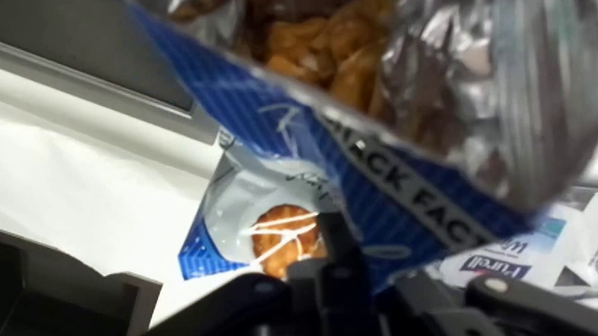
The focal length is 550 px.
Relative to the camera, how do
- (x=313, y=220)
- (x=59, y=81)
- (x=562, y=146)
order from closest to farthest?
(x=562, y=146) < (x=313, y=220) < (x=59, y=81)

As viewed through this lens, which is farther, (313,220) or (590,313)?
(313,220)

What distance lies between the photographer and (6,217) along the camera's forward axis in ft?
1.33

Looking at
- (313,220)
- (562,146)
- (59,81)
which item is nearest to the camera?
(562,146)

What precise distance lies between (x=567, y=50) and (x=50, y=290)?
513mm

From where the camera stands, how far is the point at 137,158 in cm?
32.4

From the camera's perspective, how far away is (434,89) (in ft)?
0.41

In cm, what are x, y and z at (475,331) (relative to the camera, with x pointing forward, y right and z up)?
(10.1, 3.1, -3.0)

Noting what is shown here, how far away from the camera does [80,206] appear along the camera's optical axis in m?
0.37

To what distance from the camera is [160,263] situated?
42.8 centimetres

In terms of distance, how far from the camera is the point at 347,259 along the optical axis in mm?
136

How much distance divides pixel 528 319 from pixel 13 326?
2.066 ft

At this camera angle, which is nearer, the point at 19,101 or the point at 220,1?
the point at 220,1

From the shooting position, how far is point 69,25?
0.988ft

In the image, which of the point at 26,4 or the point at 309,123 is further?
the point at 26,4

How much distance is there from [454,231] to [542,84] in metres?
0.03

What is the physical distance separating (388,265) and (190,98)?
0.20 m

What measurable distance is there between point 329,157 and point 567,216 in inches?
9.28

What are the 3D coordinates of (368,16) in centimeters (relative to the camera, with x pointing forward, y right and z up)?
(13.2, 1.6, 3.5)

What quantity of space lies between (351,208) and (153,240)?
0.984ft

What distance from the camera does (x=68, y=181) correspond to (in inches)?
13.61

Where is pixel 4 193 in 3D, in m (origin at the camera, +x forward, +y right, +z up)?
(0.378, -0.213, -0.018)

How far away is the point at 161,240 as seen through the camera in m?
0.40
